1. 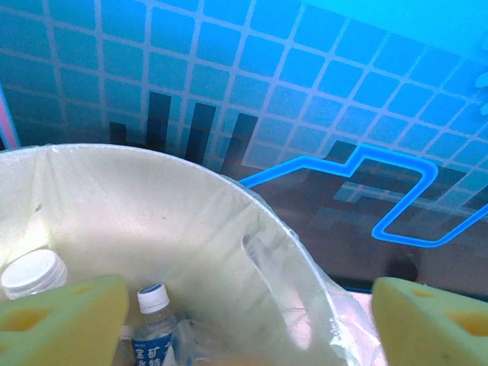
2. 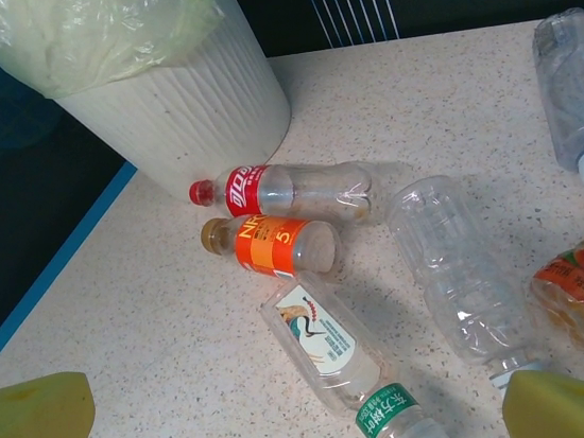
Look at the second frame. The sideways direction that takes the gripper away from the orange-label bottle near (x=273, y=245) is right.
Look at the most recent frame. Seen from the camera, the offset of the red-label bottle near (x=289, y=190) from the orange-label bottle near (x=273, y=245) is 14 mm right, 53 mm up and 45 mm forward.
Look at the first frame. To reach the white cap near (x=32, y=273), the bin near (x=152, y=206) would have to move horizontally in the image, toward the left.
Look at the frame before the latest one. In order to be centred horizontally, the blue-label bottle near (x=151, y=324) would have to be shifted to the right.
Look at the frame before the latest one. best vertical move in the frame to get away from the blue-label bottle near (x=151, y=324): up
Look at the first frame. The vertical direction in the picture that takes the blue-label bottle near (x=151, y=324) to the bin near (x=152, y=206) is up.
